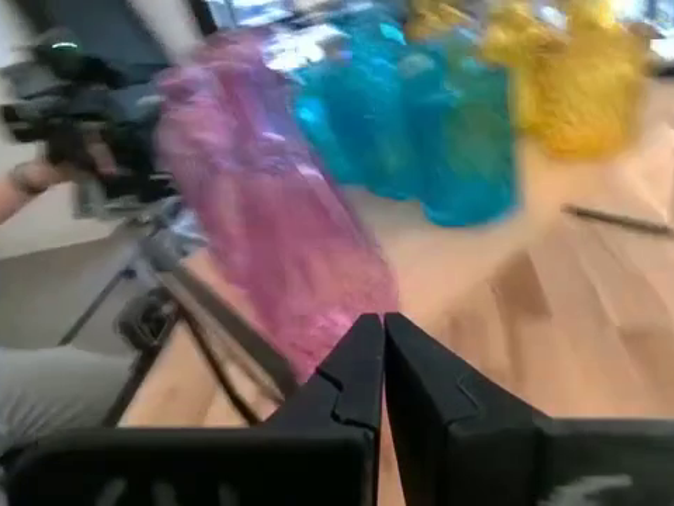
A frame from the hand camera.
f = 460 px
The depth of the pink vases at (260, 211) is 20.4 centimeters.
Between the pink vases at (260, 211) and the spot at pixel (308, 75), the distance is 16.1 centimeters.
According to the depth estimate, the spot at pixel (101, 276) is 267.1 centimeters from the camera.
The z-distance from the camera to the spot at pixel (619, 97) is 27.9 centimeters.
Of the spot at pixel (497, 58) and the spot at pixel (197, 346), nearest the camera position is the spot at pixel (497, 58).
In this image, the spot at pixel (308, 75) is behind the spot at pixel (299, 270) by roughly 12.1 centimeters.
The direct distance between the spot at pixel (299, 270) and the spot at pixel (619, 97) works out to 23.0 centimeters.
